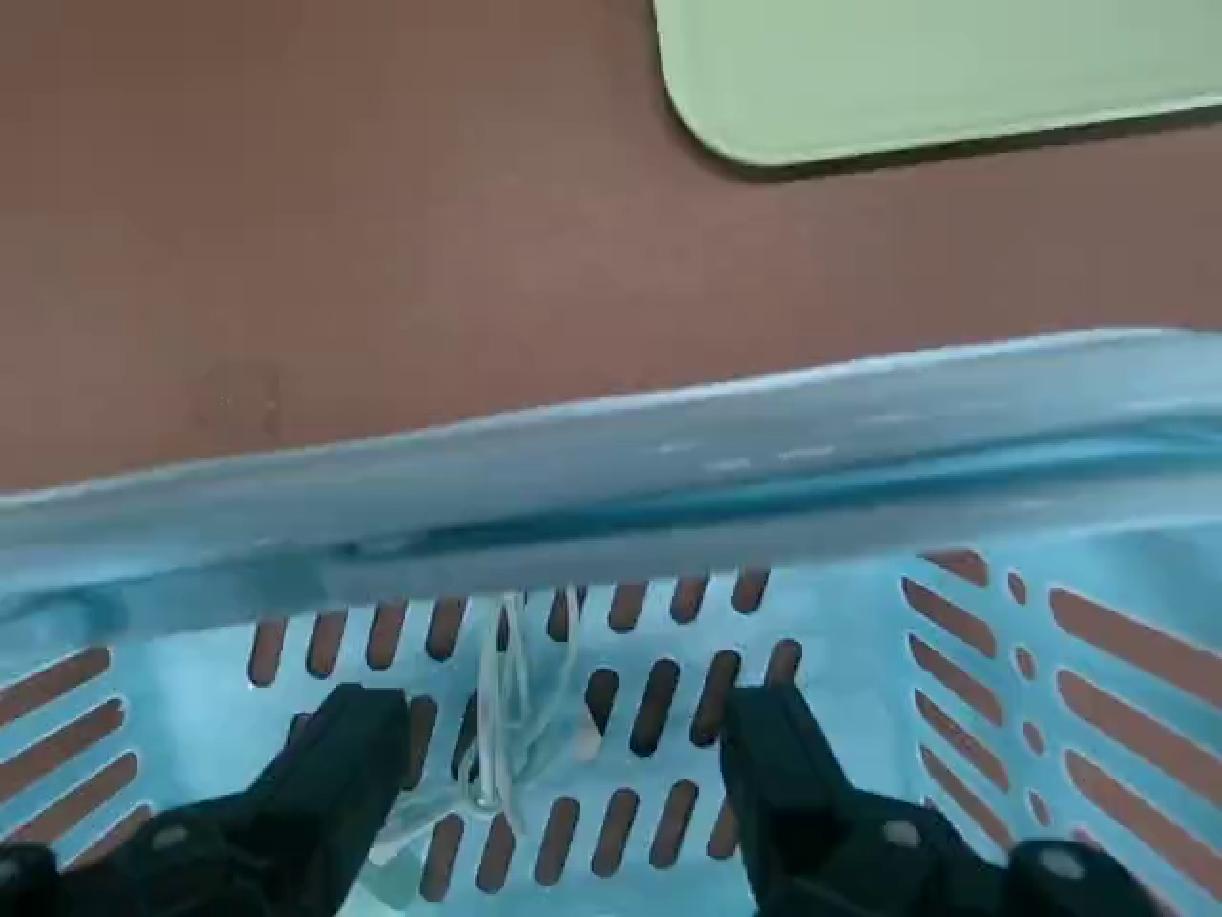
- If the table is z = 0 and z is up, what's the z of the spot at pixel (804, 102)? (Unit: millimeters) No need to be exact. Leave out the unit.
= 0
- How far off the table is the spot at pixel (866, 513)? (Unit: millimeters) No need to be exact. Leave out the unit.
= 171
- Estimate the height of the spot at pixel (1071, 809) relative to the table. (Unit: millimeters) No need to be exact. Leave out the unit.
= 90
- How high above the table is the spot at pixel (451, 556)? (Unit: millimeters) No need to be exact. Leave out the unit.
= 170
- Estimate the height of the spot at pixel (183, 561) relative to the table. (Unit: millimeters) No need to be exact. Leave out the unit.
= 172
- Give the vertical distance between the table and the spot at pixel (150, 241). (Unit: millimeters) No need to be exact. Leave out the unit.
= 0
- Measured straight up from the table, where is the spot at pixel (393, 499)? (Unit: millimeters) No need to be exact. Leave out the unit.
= 172
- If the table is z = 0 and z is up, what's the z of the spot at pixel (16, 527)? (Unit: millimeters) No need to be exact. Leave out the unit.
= 172
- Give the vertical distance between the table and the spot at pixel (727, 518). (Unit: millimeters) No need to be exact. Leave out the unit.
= 170
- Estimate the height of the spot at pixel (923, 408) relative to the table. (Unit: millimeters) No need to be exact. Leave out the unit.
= 173
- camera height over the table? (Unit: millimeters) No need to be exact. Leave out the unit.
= 250
